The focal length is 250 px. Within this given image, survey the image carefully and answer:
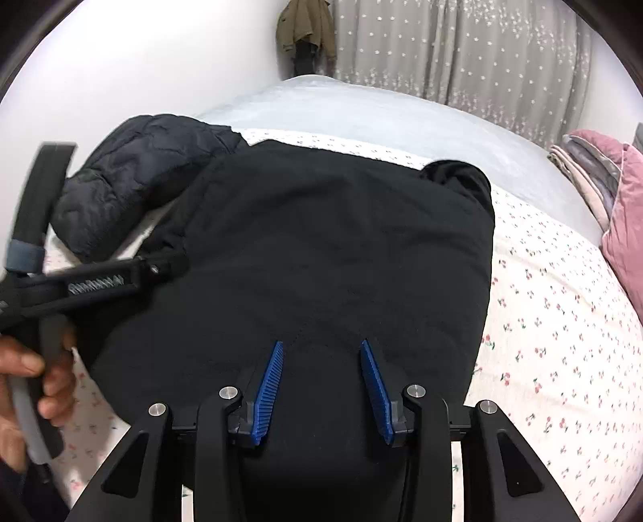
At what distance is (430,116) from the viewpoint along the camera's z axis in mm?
662

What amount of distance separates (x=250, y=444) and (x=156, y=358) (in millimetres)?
118

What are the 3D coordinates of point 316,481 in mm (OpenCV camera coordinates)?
(-3, 86, 82)

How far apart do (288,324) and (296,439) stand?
0.070 meters

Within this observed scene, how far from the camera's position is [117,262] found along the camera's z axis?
0.146 metres

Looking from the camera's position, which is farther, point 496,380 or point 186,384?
point 496,380

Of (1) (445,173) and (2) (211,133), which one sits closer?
(1) (445,173)

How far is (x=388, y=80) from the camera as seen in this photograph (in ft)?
4.938

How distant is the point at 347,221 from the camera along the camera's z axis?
18.2cm

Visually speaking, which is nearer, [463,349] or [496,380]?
[463,349]

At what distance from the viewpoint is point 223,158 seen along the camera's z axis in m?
0.228

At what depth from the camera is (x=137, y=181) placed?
24.7 cm

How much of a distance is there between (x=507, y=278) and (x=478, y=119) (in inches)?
41.06

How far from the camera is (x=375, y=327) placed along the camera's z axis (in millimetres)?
140

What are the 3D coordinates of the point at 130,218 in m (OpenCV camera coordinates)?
(-0.272, -0.088, 0.265)

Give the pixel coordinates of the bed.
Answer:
(536, 321)

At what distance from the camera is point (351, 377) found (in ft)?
0.385

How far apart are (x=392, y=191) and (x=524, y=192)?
45.2 centimetres
